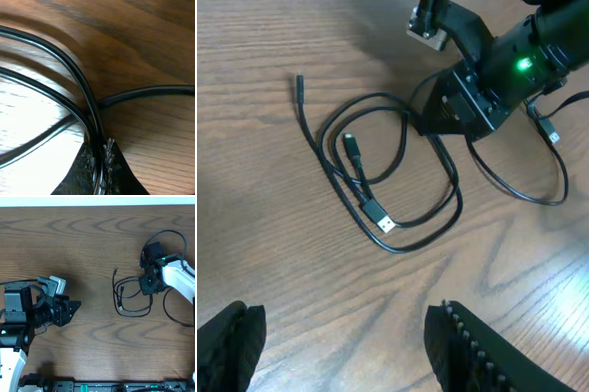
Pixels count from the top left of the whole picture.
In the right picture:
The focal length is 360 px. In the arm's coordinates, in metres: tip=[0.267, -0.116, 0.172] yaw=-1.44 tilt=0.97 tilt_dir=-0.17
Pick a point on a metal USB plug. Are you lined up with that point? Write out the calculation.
Metal USB plug: pixel (385, 222)
Where the gripper would land, going straight down: (237, 347)
Gap right in the image ≈ 0.116 m
Gap up in the image ≈ 0.111 m
Image right, in the arm's axes = (cos(yaw), sin(yaw)) = (cos(-1.44), sin(-1.44)) = (0.130, -0.991)
Image up, in the arm's axes = (-sin(yaw), cos(yaw)) = (0.991, 0.130)
Move = gap right × image right + gap up × image up = 0.116 × (0.130, -0.991) + 0.111 × (0.991, 0.130) = (0.125, -0.101) m
Goal = tip + move = (0.267, -0.116) + (0.125, -0.101) = (0.392, -0.217) m
Distance to move = √(0.125² + (-0.101)²) = 0.161 m
Lined up (within 0.02 m)? 0.161 ≥ 0.02, so no
